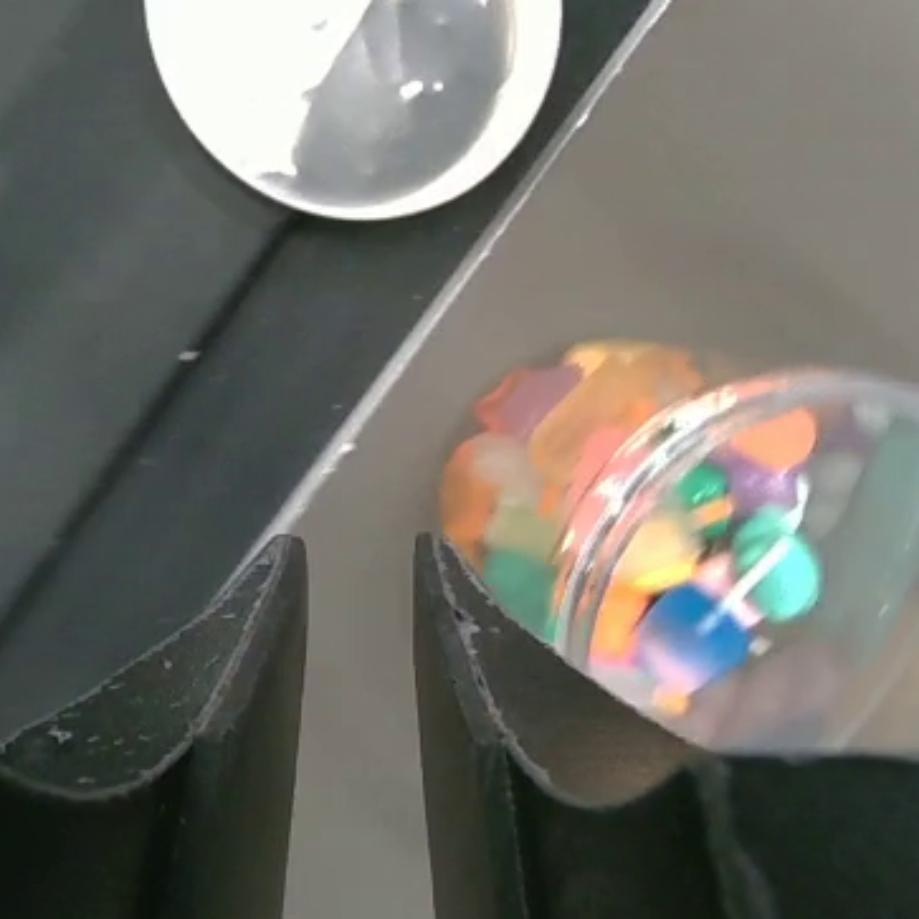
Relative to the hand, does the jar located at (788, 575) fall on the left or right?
Right
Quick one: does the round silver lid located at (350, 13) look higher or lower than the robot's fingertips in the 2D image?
Higher
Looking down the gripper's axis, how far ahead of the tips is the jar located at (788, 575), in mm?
Approx. 39 mm
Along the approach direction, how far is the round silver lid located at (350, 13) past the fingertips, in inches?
Approx. 5.0 in
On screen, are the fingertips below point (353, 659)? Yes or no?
No
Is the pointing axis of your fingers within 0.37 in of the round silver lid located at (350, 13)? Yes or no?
No
